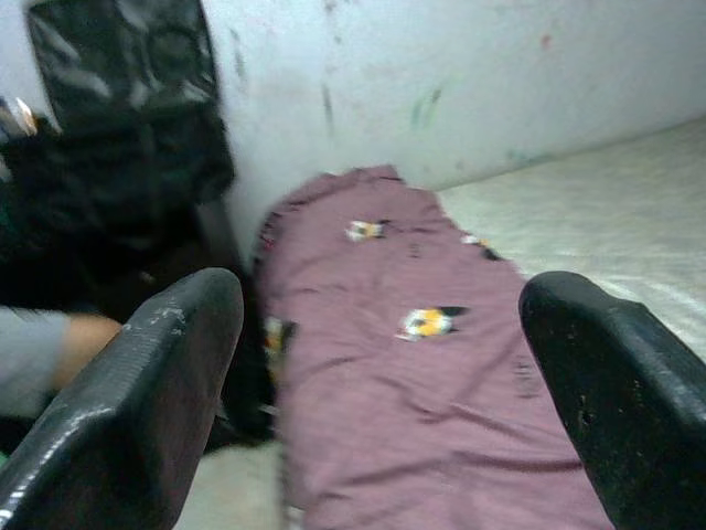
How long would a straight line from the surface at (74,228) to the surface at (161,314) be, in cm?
About 104.9 cm.

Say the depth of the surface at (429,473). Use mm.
About 510 mm.

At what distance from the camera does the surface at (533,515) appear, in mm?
About 445 mm.

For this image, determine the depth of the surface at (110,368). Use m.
About 0.061 m.

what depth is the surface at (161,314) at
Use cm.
About 7.2 cm.

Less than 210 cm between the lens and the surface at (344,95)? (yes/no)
Yes.

